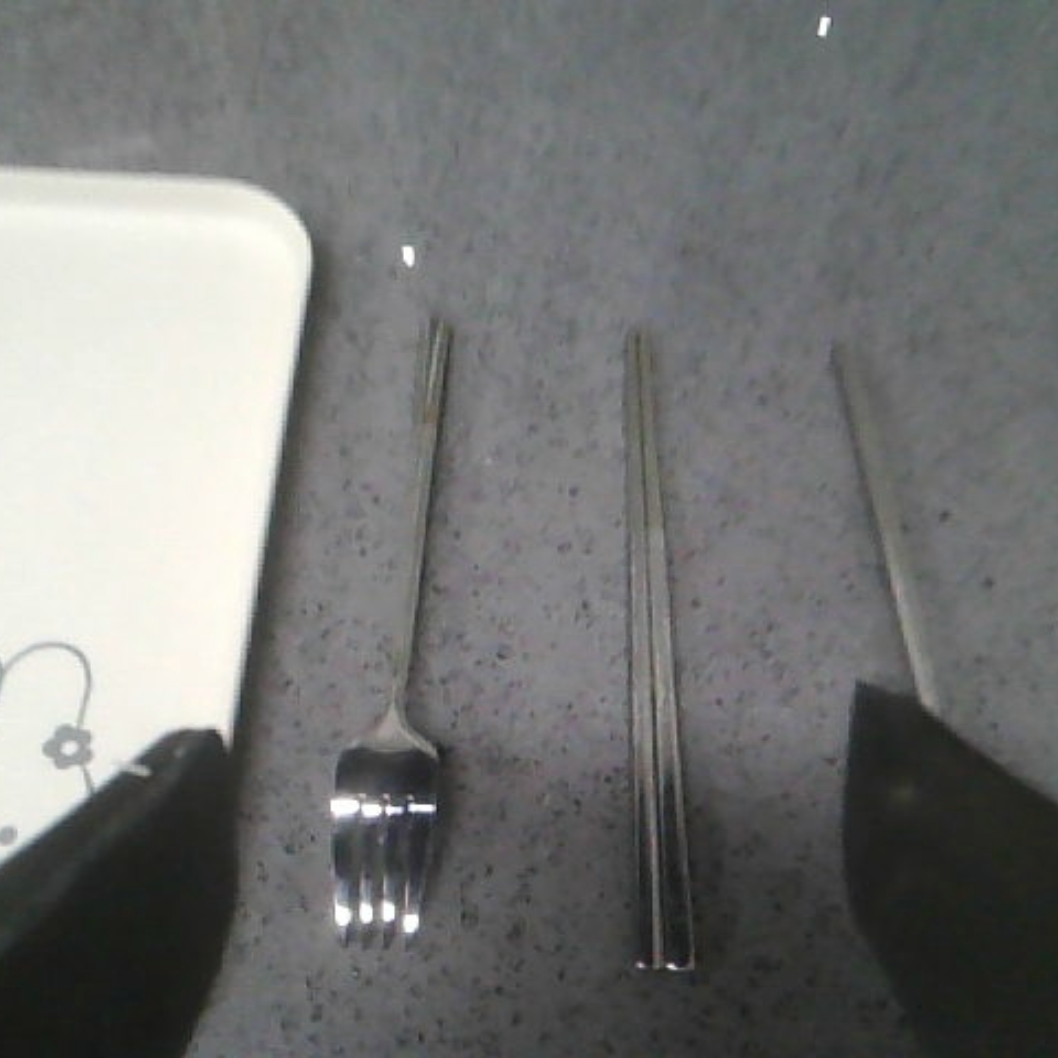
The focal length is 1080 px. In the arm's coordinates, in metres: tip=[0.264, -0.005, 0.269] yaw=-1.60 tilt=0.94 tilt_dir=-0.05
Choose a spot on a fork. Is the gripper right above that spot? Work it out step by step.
Fork: pixel (389, 770)
Spot straight below the gripper: (545, 1021)
Error right in the picture ≈ -0.037 m
Error up in the picture ≈ 0.055 m
Picture right, in the arm's axes = (cos(yaw), sin(yaw)) = (cos(-1.60), sin(-1.60)) = (-0.029, -1.000)
Picture up, in the arm's axes = (-sin(yaw), cos(yaw)) = (1.000, -0.029)
Move = error right · picture right + error up · picture up = -0.037 · (-0.029, -1.000) + 0.055 · (1.000, -0.029) = (0.056, 0.035) m
Target = tip + move = (0.264, -0.005) + (0.056, 0.035) = (0.320, 0.030) m
Length of the move = √(0.056² + 0.035²) = 0.066 m
Lined up (within 0.02 m)? 0.066 ≥ 0.02, so no
